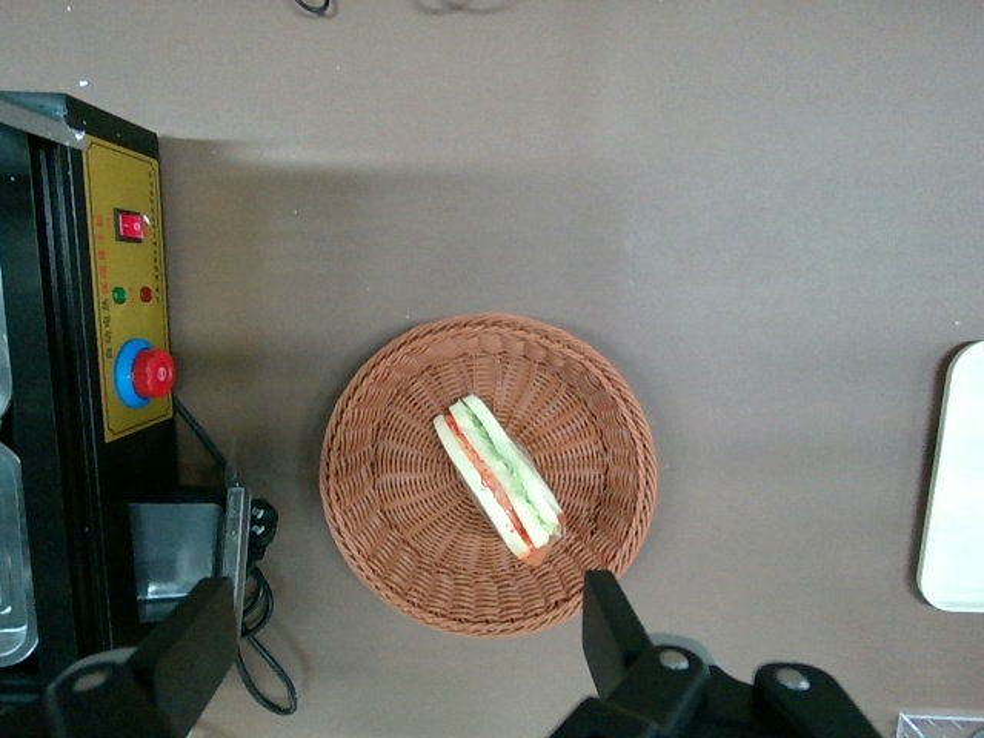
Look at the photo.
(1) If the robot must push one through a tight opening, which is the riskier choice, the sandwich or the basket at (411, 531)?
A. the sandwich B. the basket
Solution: B
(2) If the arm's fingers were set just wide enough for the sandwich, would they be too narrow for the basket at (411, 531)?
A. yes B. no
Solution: A
